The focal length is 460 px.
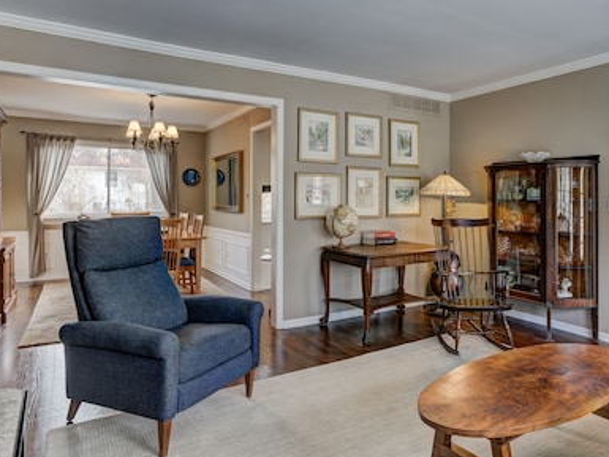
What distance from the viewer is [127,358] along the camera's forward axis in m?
2.26

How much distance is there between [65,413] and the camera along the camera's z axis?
2.68m

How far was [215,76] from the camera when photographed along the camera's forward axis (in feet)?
12.7

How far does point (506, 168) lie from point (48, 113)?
6047mm

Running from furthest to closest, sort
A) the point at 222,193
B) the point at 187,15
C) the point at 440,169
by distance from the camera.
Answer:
the point at 222,193 > the point at 440,169 > the point at 187,15

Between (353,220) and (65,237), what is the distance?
254cm

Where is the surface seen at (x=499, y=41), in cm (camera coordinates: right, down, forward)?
(152, -146, 346)

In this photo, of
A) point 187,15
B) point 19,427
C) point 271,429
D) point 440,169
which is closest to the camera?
point 19,427

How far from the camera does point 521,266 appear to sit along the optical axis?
4.25 meters

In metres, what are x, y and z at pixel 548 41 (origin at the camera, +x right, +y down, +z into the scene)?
(1.91, -1.46, 3.45)

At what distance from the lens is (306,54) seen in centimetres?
382

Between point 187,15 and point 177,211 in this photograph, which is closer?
point 187,15

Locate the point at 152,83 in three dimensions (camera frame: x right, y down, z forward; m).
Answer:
(-1.18, -1.15, 3.59)

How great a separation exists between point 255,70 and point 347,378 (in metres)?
2.68

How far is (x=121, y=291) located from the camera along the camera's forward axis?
2688 millimetres

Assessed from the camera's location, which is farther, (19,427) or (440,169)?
(440,169)

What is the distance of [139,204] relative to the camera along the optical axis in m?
7.46

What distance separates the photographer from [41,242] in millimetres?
6689

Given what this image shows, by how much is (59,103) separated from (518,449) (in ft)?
20.0

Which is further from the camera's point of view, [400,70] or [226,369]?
[400,70]

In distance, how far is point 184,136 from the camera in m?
7.73

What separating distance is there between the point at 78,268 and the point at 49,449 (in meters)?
0.88

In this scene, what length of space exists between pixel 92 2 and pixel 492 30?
8.96 feet
